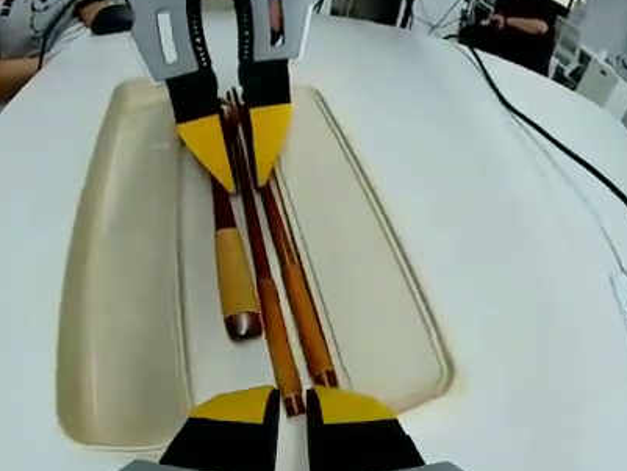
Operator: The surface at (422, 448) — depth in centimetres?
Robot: 11.2cm.
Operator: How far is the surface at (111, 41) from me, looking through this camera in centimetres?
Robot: 30.4cm.
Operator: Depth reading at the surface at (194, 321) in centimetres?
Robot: 13.2cm.
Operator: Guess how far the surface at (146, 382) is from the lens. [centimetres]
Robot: 11.2cm.
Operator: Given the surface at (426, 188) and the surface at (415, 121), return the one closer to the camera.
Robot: The surface at (426, 188).
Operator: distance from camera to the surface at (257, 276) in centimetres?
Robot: 15.0cm.
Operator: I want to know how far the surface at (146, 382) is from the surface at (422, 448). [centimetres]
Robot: 11.8cm.
